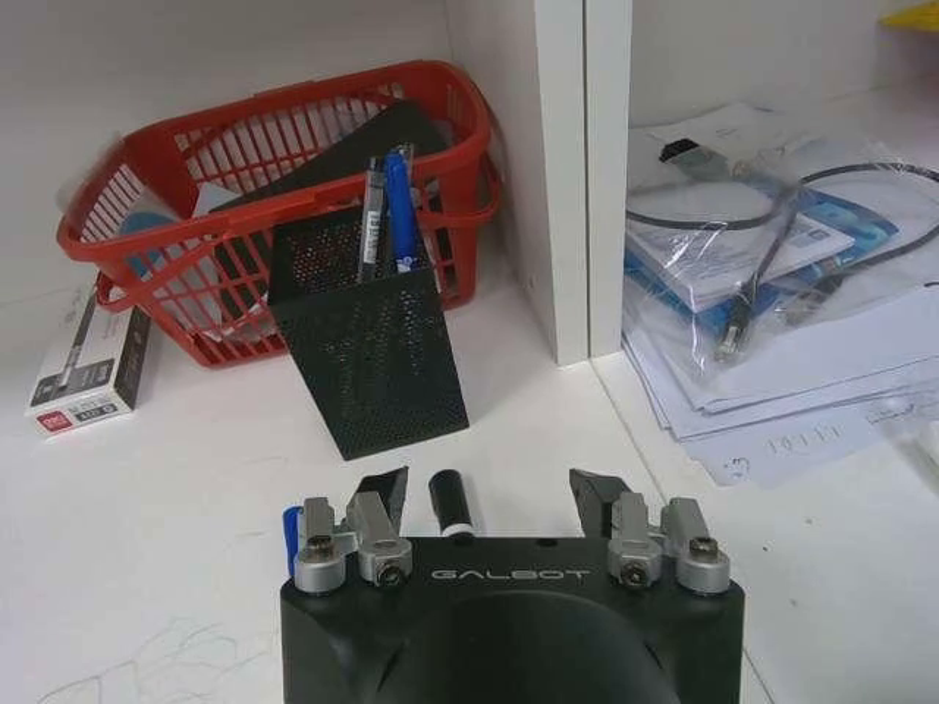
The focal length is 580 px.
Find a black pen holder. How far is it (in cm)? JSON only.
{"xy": [370, 343], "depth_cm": 26.3}
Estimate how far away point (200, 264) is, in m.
0.322
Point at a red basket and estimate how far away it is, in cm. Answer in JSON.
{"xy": [165, 270], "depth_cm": 30.1}
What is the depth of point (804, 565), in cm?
23.6
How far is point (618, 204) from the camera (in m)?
0.272
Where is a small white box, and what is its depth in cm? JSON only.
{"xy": [85, 385], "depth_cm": 36.3}
